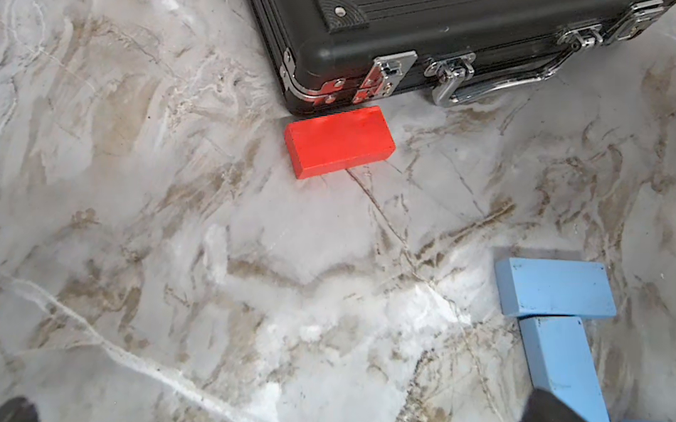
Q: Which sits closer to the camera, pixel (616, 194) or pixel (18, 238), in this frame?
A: pixel (18, 238)
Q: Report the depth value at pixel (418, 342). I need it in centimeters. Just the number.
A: 27.3
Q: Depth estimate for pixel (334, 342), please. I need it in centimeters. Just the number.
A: 25.9
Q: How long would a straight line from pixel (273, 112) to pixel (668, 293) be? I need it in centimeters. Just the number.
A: 26.4
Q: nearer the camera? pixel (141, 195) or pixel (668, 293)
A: pixel (141, 195)
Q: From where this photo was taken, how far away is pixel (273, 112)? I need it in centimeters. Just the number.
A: 29.0
